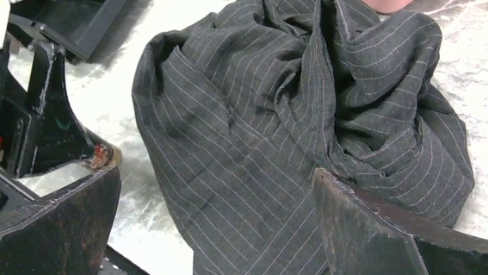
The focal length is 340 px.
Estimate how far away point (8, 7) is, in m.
0.215
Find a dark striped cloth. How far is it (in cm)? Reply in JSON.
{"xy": [291, 82], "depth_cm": 32.0}
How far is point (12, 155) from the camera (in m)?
0.242
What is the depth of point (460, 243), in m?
0.067
